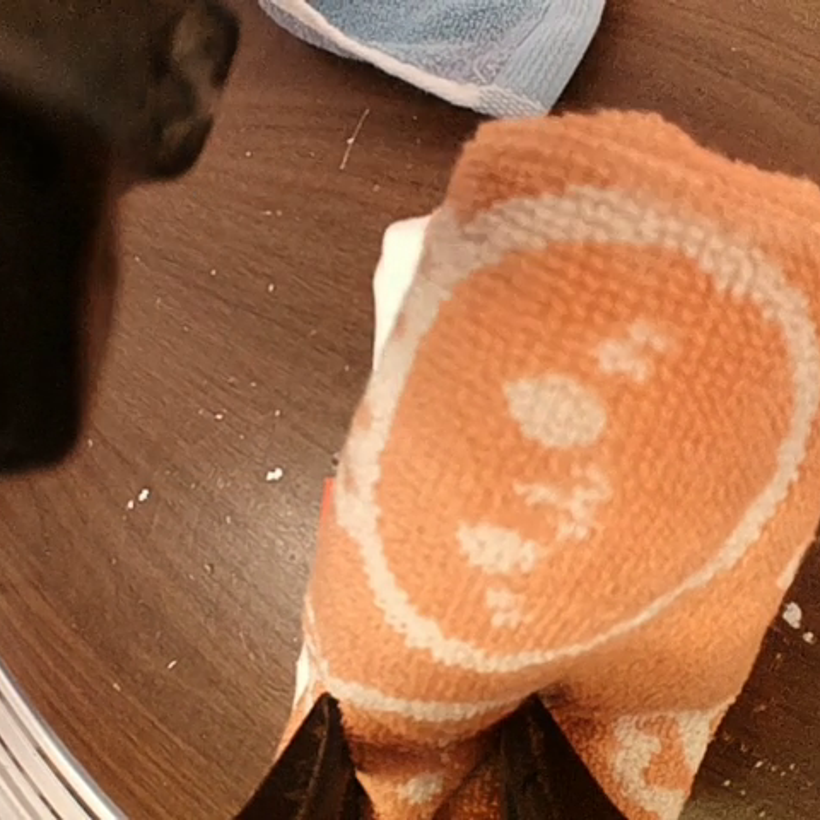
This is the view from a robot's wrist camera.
Query: my fingertips and the light blue spotted cloth towel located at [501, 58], less than 0.22 m apart?
a: Yes
b: No
Result: a
